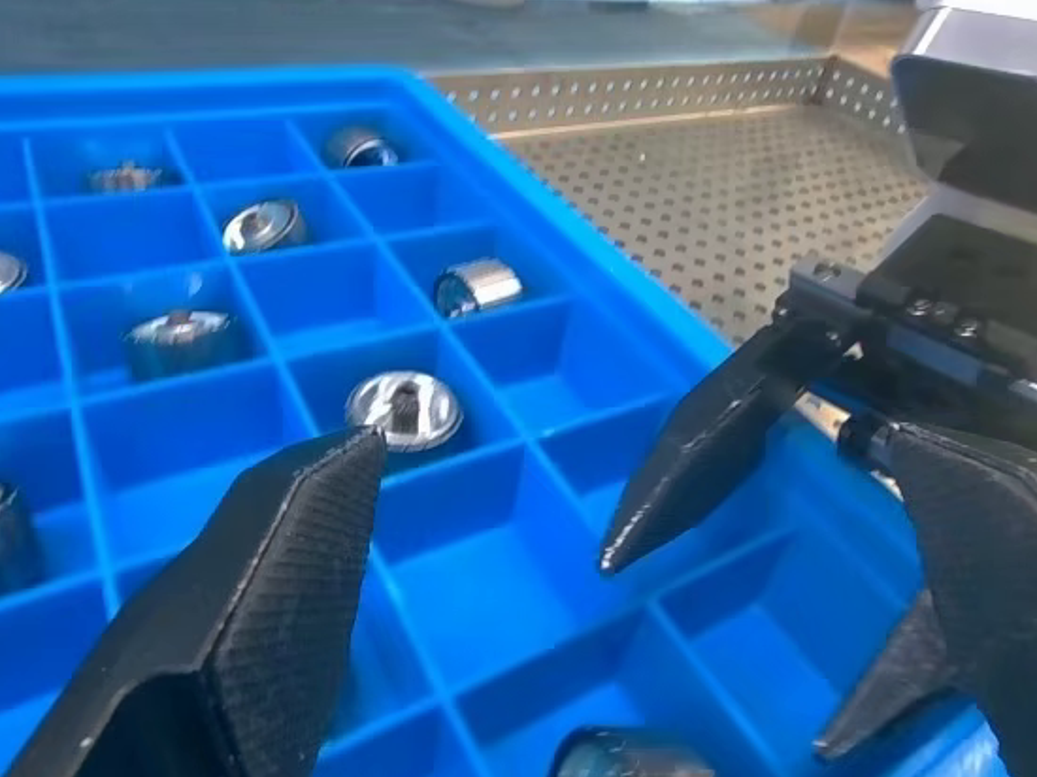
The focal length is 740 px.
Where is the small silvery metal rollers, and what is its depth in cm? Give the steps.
Position in the image: (404, 410)
Endpoints: (362, 382), (450, 437)
Size in the image = sqrt((450 - 362)^2 + (437 - 382)^2) = 104 px
Physical size: about 3.1 cm
Depth = focal length * physical size / size in the image = 740 * 3.1 / 104 = 22.1 cm
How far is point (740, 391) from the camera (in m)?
0.159
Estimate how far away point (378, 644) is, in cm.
16.3
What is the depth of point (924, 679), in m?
0.129
